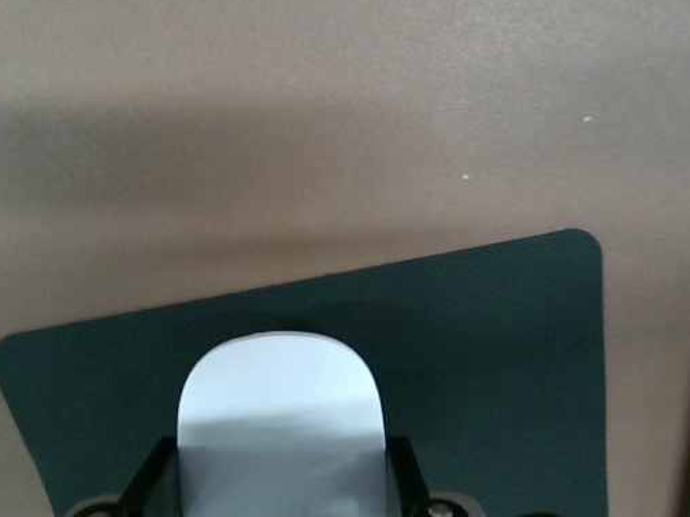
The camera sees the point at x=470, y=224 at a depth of 0.175 m.
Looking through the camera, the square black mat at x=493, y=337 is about 0.188 m away.
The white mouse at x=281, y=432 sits 0.145 m from the camera.
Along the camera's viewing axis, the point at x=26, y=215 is 0.163 m out.
